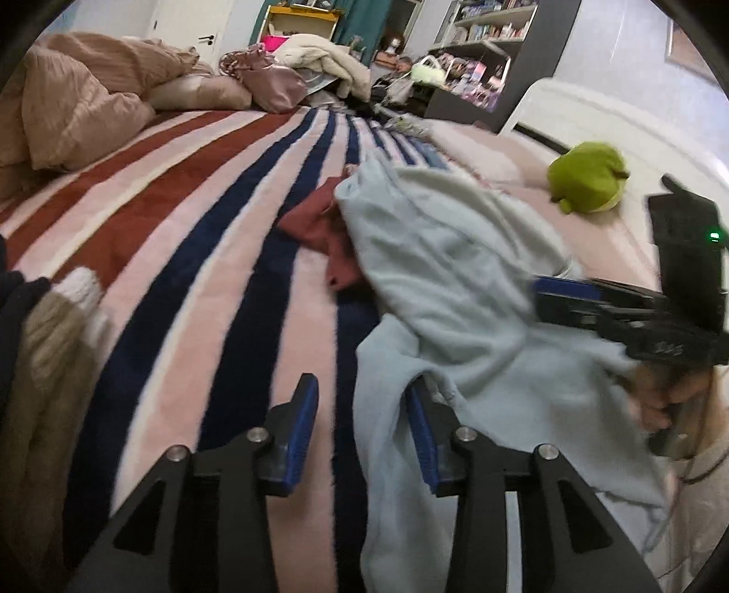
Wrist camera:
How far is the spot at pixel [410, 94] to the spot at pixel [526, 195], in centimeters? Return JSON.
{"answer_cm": 117.9}
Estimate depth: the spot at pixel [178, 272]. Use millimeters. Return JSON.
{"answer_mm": 175}
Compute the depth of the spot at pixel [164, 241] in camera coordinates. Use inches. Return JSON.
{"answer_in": 7.5}
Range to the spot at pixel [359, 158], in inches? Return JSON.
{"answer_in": 21.1}
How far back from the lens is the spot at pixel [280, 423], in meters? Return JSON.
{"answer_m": 0.088}
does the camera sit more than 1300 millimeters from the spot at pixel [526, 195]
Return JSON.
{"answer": false}
